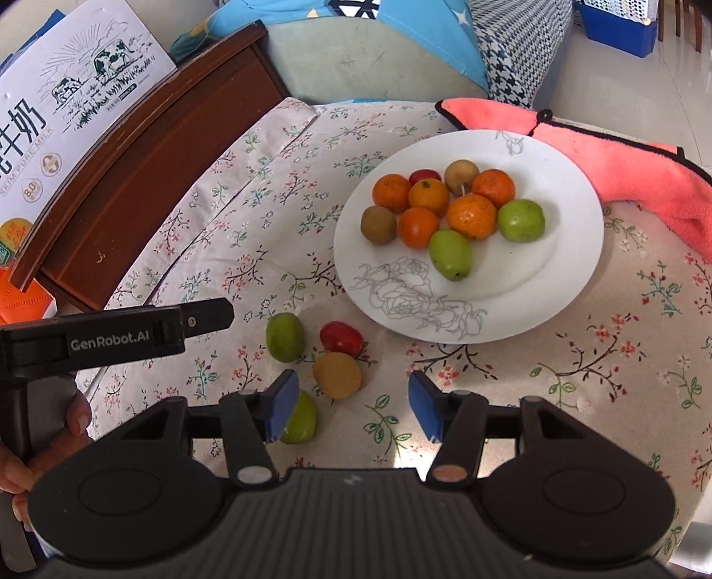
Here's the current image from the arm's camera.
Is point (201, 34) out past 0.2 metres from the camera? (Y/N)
Y
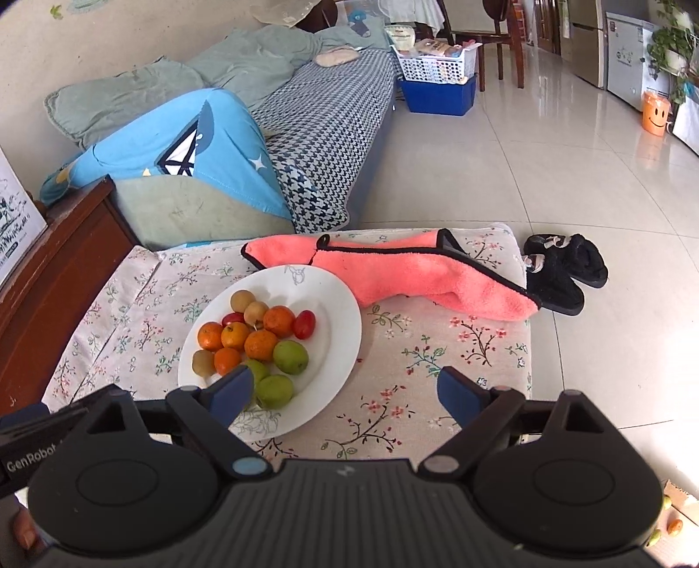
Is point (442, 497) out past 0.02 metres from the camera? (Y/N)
Y
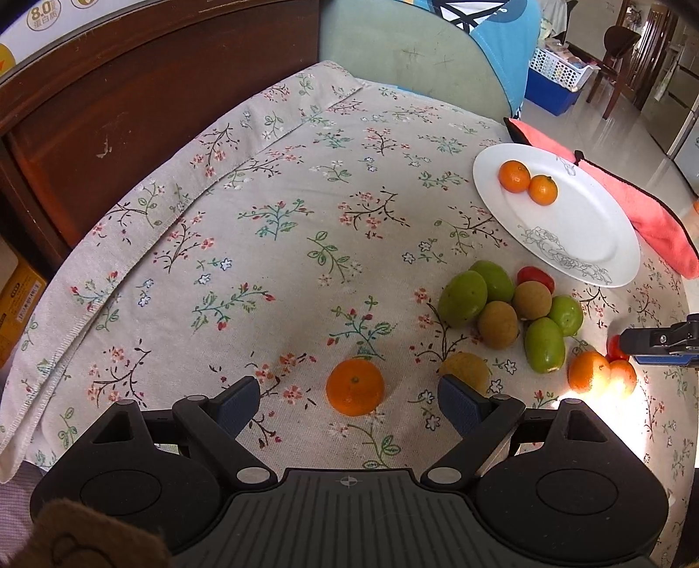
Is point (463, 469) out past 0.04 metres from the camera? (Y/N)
Y
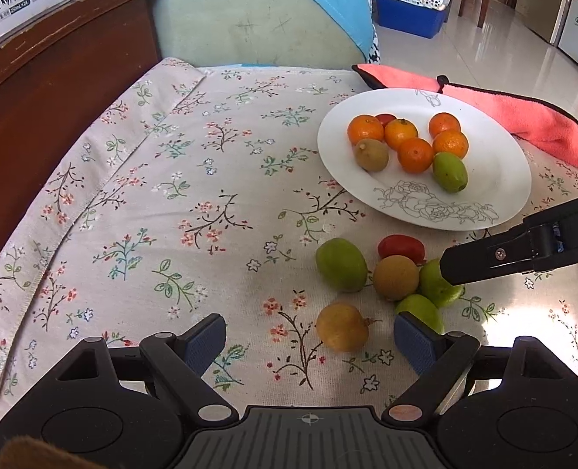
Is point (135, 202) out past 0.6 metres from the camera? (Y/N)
N
